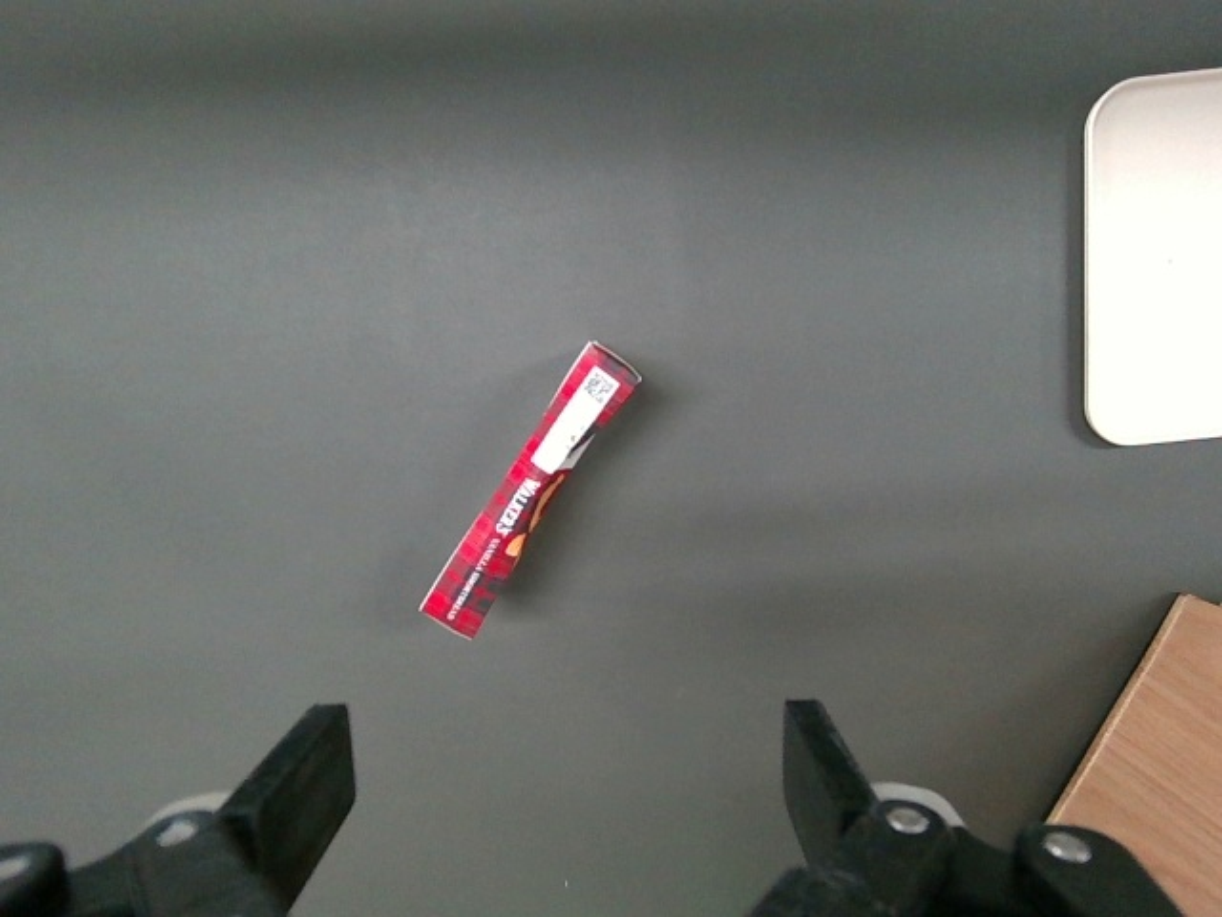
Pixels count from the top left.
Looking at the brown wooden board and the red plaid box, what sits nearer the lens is the red plaid box.
